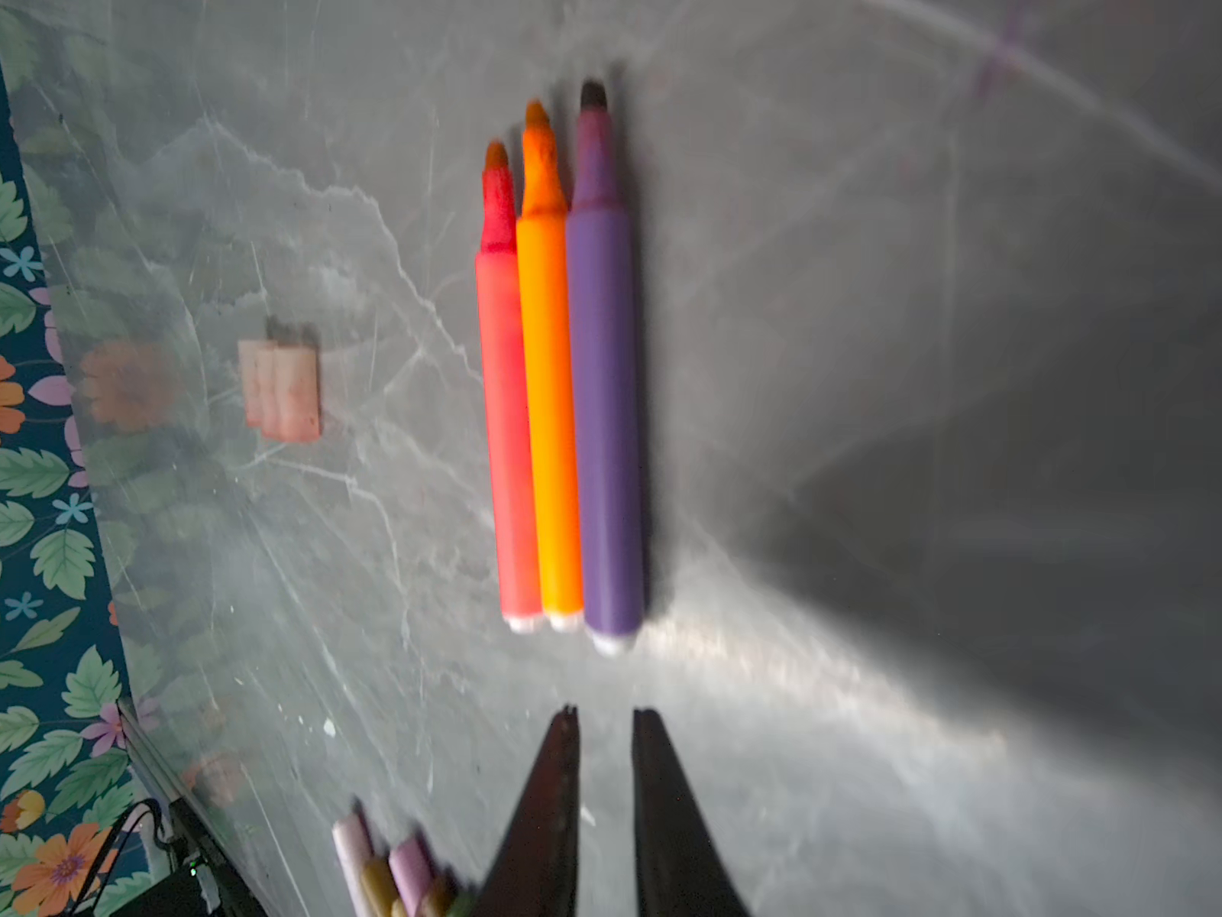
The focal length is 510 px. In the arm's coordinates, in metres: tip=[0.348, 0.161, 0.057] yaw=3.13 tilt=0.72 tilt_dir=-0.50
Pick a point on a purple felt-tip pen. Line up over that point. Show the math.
Purple felt-tip pen: pixel (600, 256)
Going straight down, the gripper lands at: (700, 637)
Offset right in the image: about -0.019 m
Offset up in the image: about 0.086 m
Image right, in the arm's axes = (cos(yaw), sin(yaw)) = (cos(3.13), sin(3.13)) = (-1.000, 0.012)
Image up, in the arm's axes = (-sin(yaw), cos(yaw)) = (-0.012, -1.000)
Move = offset right * image right + offset up * image up = -0.019 * (-1.000, 0.012) + 0.086 * (-0.012, -1.000) = (0.018, -0.086) m
Goal = tip + move = (0.348, 0.161) + (0.018, -0.086) = (0.366, 0.075) m
Length of the move = sqrt(0.018^2 + (-0.086)^2) = 0.088 m
Lined up before moving (within 0.02 m)? 0.088 >= 0.02, so no
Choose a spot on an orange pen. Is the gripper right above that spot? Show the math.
Orange pen: pixel (544, 205)
Going straight down, the gripper lands at: (700, 637)
Offset right in the image: about -0.036 m
Offset up in the image: about 0.099 m
Image right, in the arm's axes = (cos(yaw), sin(yaw)) = (cos(3.13), sin(3.13)) = (-1.000, 0.012)
Image up, in the arm's axes = (-sin(yaw), cos(yaw)) = (-0.012, -1.000)
Move = offset right * image right + offset up * image up = -0.036 * (-1.000, 0.012) + 0.099 * (-0.012, -1.000) = (0.035, -0.099) m
Goal = tip + move = (0.348, 0.161) + (0.035, -0.099) = (0.383, 0.062) m
Length of the move = sqrt(0.035^2 + (-0.099)^2) = 0.105 m
Lined up (within 0.02 m)? 0.105 >= 0.02, so no
